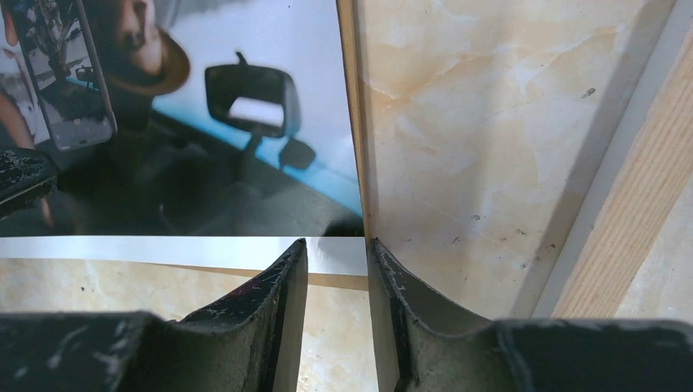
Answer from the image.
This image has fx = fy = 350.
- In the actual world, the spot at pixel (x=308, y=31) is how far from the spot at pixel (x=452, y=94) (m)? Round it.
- 0.06 m
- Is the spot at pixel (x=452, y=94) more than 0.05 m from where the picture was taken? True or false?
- True
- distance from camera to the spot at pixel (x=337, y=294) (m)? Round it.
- 0.17 m
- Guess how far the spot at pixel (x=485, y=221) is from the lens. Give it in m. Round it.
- 0.13 m
